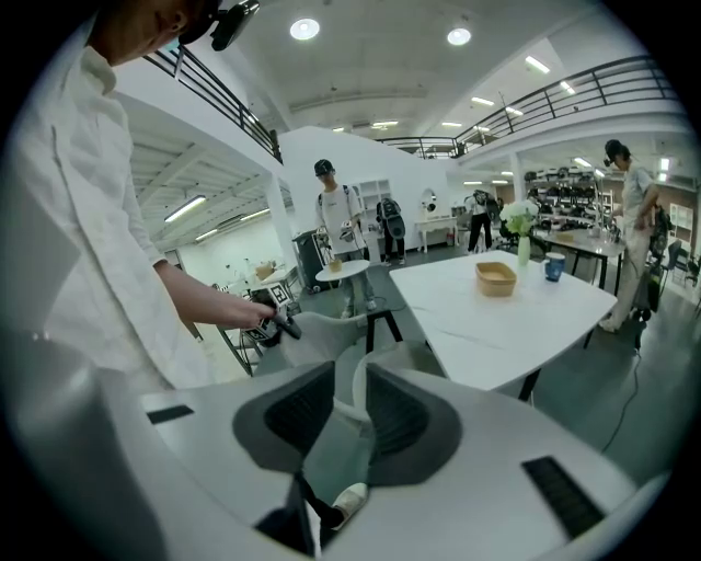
Query: distance camera the surface at column 460, row 187
Tell me briefly.
Result: Close to 4.42 meters.
Query: Could you estimate how far the surface at column 338, row 316 is from the camera? Tell me briefly.
Result: About 2.01 meters from the camera.
Query: Can you measure the surface at column 282, row 324 to the surface at column 376, row 238? Tell me briefly.
Result: I get 3.40 meters.
